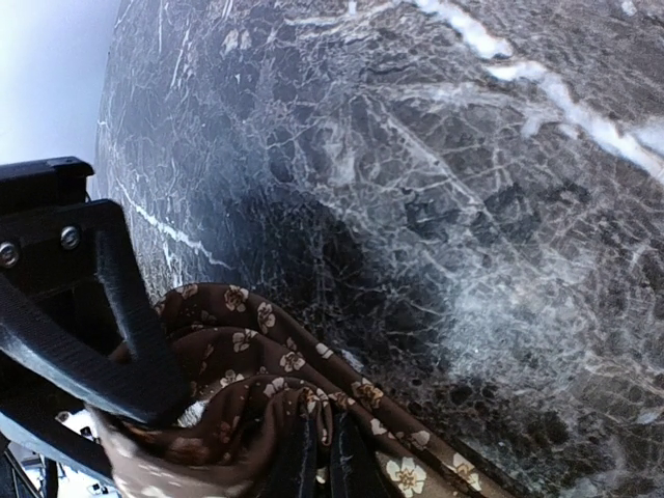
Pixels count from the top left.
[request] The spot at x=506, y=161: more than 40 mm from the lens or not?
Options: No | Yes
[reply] Yes
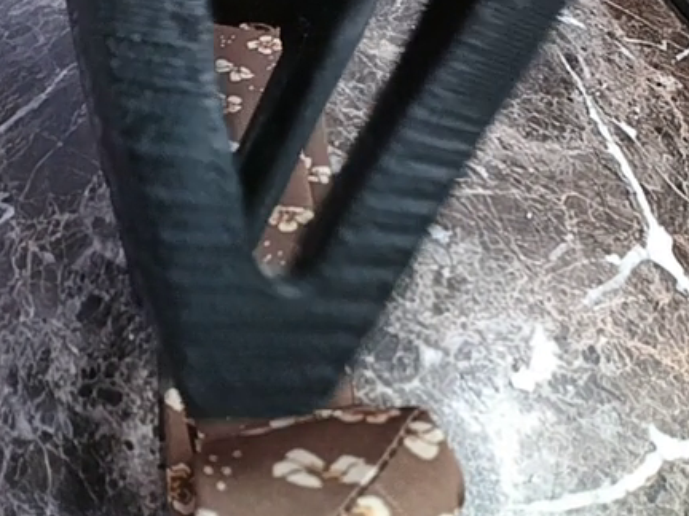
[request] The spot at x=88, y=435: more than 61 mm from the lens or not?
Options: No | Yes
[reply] Yes
